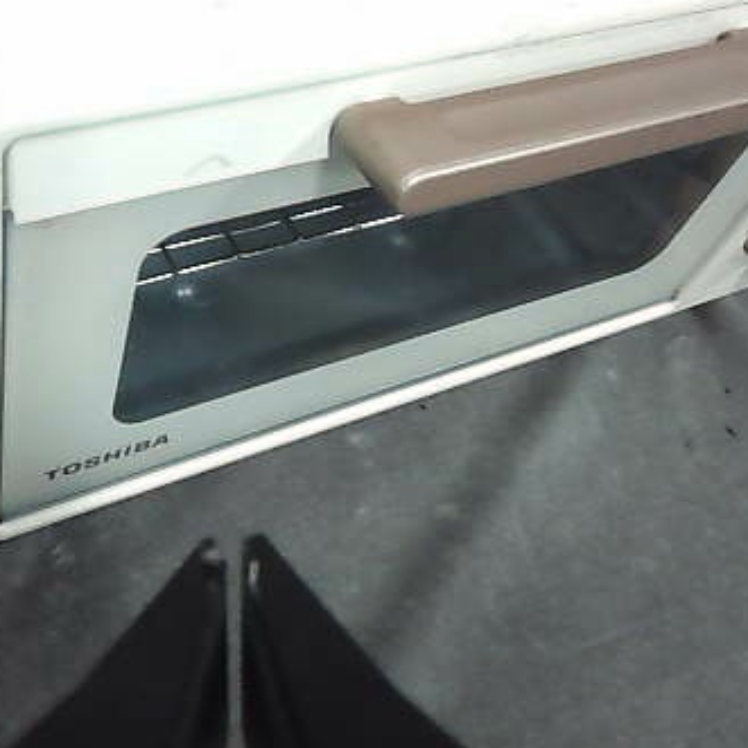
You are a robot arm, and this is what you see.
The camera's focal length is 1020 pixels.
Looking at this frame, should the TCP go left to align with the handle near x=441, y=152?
No.

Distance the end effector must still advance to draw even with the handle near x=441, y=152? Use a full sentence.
The gripper's remaining advance to be level with the handle near x=441, y=152 is 10.0 centimetres.

